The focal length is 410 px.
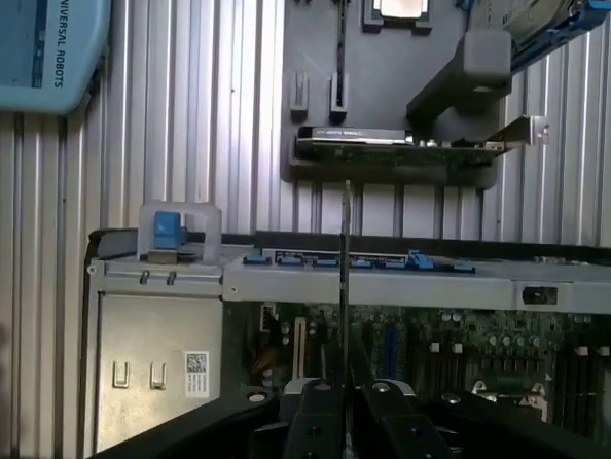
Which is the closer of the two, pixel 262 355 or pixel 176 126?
pixel 262 355

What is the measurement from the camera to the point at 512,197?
39.5 centimetres

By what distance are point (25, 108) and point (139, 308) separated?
0.24 m

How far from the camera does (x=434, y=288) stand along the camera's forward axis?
21.9 centimetres

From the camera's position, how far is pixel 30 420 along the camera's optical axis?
1.268 feet

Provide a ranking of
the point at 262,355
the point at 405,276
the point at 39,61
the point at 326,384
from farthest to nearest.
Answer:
the point at 39,61
the point at 262,355
the point at 405,276
the point at 326,384

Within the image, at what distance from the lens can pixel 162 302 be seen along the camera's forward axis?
0.719ft

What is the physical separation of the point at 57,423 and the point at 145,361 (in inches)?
9.93

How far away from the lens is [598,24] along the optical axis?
0.23 metres

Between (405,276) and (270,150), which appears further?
(270,150)

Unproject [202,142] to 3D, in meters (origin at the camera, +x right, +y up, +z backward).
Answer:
(-0.098, 0.082, -0.386)

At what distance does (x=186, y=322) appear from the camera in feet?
0.72

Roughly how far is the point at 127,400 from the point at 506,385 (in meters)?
0.33

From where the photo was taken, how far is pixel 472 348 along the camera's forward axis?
14.64 inches

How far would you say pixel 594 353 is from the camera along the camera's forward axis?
14.44 inches

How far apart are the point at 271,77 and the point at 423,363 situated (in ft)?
1.00

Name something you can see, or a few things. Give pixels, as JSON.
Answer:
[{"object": "ram", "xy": [344, 259]}]

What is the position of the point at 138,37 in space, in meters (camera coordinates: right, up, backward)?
(-0.158, 0.181, -0.382)
